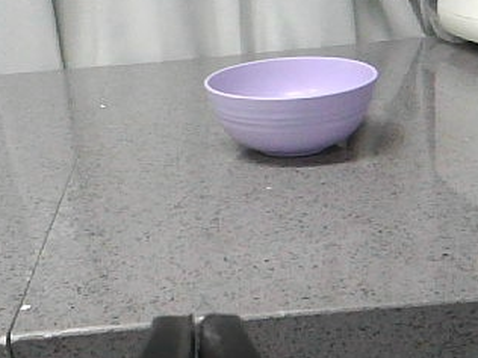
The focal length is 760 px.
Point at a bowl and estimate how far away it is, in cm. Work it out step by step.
Location: (285, 108)
Endpoints: (214, 111), (369, 102)
Apparent span = sqrt((369 - 214)^2 + (111 - 102)^2) = 155 px
Physical span: about 11.7 cm
Distance from the camera = focal length * physical span / apparent span = 760 * 11.7 / 155 = 57.4 cm
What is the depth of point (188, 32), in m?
0.99
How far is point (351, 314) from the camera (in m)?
0.38
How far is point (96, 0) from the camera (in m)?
0.97
